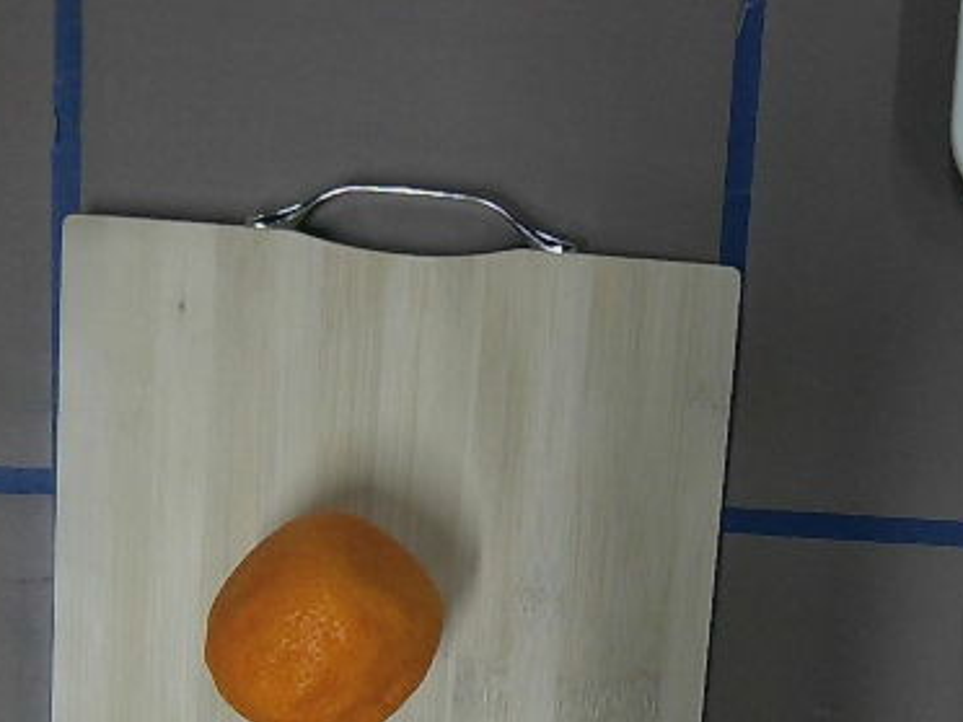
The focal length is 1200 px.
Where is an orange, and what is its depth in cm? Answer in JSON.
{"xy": [324, 627], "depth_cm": 38.1}
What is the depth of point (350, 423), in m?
0.443
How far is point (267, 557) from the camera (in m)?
0.398
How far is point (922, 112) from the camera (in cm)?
43.7
